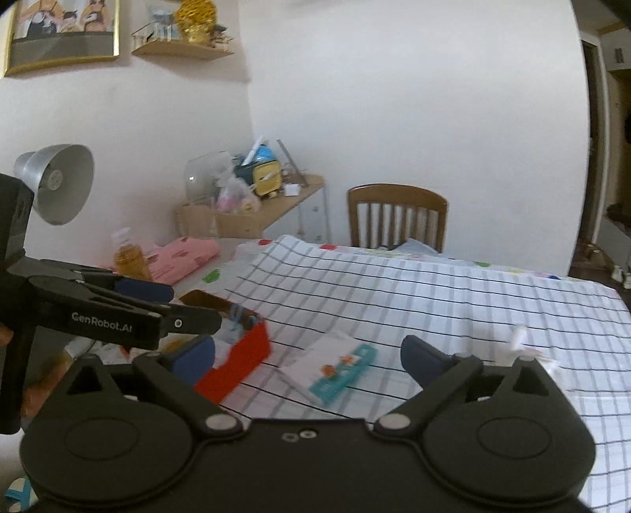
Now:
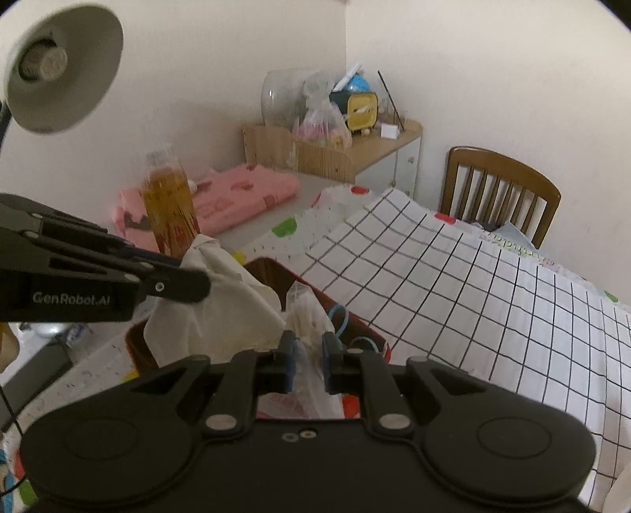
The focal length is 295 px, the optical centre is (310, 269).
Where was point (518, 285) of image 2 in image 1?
[382, 277]
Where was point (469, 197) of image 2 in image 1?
[373, 226]
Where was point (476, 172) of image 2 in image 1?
[374, 204]
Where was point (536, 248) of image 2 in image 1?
[438, 251]
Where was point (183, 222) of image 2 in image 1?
[143, 279]
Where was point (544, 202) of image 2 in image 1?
[436, 213]
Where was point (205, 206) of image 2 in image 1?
[155, 272]
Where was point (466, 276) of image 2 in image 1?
[339, 280]
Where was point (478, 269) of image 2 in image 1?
[350, 274]
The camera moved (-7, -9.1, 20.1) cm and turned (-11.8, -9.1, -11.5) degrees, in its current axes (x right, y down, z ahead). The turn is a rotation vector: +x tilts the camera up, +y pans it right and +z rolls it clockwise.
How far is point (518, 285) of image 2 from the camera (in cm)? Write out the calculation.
In image 1: (382, 277)
Lens distortion: too large to triangulate
Estimated depth ~ 37.3 cm
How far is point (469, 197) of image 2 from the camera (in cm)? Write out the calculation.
In image 1: (373, 226)
Lens distortion: too large to triangulate
Estimated depth ~ 103.1 cm
